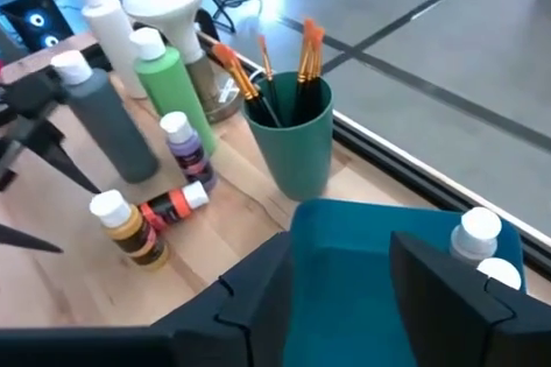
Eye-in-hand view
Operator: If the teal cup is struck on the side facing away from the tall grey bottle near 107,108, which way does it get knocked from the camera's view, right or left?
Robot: Left.
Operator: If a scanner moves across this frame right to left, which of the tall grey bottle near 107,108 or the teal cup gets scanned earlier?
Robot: The teal cup.
